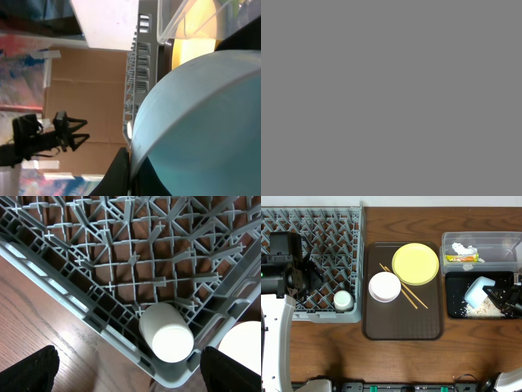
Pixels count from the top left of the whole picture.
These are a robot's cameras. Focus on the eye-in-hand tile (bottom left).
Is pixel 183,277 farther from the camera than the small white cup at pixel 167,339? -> yes
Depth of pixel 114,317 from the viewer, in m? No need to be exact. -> around 0.32m
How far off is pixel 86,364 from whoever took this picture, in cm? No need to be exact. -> around 34cm
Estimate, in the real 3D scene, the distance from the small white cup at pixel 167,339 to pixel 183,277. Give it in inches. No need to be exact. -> around 5in
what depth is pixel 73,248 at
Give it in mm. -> around 307mm
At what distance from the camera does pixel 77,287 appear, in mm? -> around 313mm
